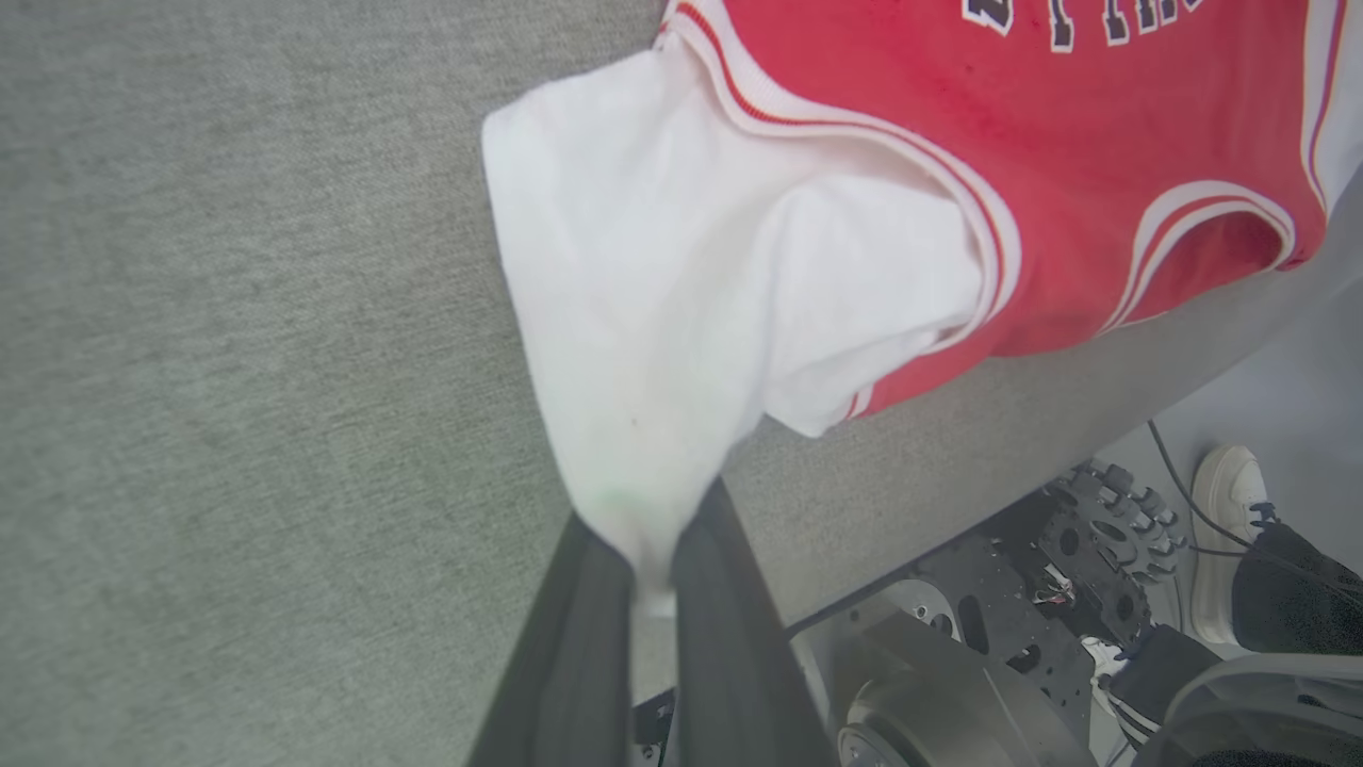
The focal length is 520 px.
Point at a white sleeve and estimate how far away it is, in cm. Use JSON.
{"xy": [659, 265], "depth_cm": 12.6}
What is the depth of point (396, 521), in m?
0.124
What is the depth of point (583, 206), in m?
0.123
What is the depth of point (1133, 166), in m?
0.179
